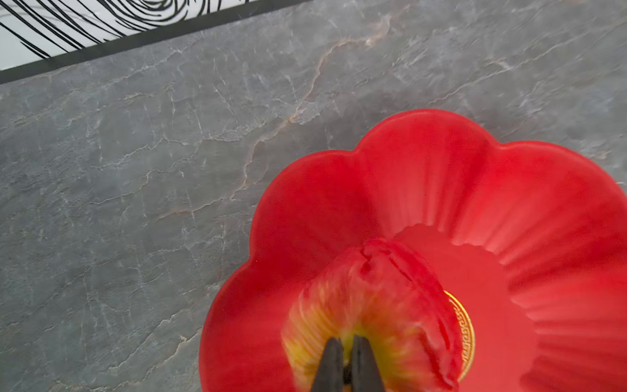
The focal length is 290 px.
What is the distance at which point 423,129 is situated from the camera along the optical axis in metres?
0.174

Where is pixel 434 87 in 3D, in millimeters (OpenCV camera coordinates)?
(102, -85, 229)

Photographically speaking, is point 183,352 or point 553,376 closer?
point 553,376

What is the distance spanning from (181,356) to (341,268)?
185mm

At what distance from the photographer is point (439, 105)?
0.224 meters

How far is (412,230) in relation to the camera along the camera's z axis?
8.12 inches

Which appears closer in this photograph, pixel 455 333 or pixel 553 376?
pixel 455 333

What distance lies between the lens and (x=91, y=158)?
0.972 ft

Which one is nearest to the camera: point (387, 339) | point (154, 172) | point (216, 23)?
point (387, 339)

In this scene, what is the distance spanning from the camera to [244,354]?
17.7 centimetres

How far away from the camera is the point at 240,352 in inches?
6.96

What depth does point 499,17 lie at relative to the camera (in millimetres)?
229

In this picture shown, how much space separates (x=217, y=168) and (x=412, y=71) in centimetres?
18.5

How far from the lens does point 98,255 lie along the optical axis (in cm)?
26.8

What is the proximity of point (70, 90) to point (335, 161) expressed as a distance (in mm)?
307

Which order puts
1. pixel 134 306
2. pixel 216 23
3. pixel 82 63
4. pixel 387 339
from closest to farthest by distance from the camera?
1. pixel 387 339
2. pixel 134 306
3. pixel 216 23
4. pixel 82 63

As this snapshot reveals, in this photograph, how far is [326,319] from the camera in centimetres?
10.0

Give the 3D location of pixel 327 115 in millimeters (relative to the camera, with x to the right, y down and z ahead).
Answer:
(14, -65, 247)

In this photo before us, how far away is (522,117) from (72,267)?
1.261 ft

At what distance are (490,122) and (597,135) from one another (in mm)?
75

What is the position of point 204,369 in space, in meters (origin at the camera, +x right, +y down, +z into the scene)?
(-0.058, 0.089, 0.170)

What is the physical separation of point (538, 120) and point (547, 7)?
10.2 cm
